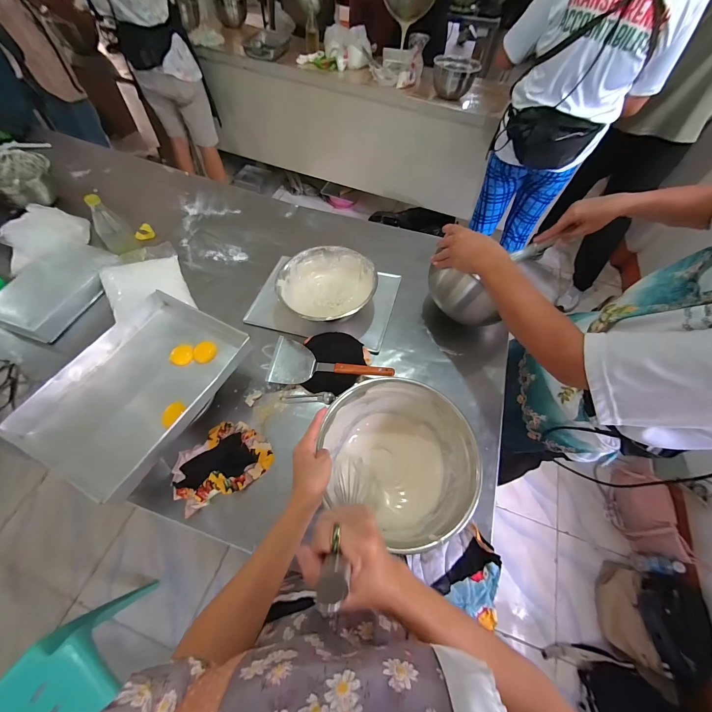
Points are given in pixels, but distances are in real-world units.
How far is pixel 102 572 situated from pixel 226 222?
1.27 m

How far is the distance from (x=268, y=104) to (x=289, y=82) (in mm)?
206

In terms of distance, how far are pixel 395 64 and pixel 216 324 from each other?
1.76 m

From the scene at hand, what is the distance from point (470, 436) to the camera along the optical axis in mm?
480

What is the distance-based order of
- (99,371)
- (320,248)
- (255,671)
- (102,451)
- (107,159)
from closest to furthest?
(255,671) → (102,451) → (99,371) → (320,248) → (107,159)

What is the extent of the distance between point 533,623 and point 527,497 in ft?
1.41

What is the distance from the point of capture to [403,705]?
0.622 ft

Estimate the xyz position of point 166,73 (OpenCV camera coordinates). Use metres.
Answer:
(-0.899, -1.336, 1.433)

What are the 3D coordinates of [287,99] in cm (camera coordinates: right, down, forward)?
(-40.7, -151.0, 178.4)

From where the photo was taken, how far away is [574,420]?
609 mm

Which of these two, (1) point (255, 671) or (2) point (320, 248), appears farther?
(2) point (320, 248)

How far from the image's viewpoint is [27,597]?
41.31 inches

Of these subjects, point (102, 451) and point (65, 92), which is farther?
point (65, 92)

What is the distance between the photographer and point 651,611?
3.332 ft

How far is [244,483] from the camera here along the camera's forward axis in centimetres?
55.1

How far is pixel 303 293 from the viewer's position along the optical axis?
0.76 metres

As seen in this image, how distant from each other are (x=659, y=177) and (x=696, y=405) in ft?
5.11

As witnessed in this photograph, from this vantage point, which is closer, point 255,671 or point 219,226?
point 255,671

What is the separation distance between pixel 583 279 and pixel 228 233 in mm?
1937

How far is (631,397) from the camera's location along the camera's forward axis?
389 mm

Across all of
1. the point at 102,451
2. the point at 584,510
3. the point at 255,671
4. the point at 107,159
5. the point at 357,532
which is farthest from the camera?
the point at 584,510

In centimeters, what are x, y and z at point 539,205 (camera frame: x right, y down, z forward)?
(80.9, -66.4, 133.4)

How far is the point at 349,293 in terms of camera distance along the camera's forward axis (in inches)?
30.24
